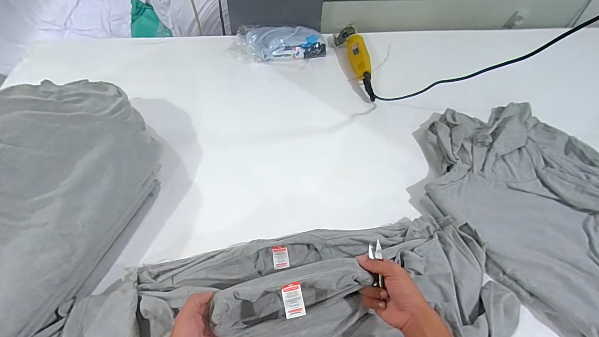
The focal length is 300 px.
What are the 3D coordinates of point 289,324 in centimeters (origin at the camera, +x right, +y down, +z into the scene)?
(-1.6, 24.9, 48.6)

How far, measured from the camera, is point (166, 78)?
925mm

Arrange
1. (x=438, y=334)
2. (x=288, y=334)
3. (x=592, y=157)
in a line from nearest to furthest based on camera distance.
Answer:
(x=438, y=334) → (x=288, y=334) → (x=592, y=157)

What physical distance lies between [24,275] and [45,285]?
0.120 feet

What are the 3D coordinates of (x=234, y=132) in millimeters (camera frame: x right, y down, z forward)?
(-172, -95, 810)

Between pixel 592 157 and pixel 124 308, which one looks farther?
pixel 592 157

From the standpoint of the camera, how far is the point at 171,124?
2.675ft

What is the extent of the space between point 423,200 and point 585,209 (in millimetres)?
330

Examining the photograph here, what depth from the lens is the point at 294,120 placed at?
0.851m

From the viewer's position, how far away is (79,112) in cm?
60.4

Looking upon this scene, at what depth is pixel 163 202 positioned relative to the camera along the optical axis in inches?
26.89

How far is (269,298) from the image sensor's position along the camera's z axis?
547 mm

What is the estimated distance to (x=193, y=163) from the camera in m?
0.746

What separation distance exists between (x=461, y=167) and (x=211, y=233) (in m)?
0.602

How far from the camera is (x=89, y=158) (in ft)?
1.912

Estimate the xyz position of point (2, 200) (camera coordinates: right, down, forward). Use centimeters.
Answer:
(-50.0, 5.5, 51.0)

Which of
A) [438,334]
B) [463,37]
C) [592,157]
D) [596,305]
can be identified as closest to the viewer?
[438,334]

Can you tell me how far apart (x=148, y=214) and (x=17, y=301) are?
0.803 ft

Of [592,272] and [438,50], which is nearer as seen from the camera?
[592,272]

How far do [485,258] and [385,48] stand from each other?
78.2cm

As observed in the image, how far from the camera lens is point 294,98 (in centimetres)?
91.3

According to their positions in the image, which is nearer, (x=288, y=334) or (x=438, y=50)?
(x=288, y=334)

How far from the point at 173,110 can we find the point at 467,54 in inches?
38.92
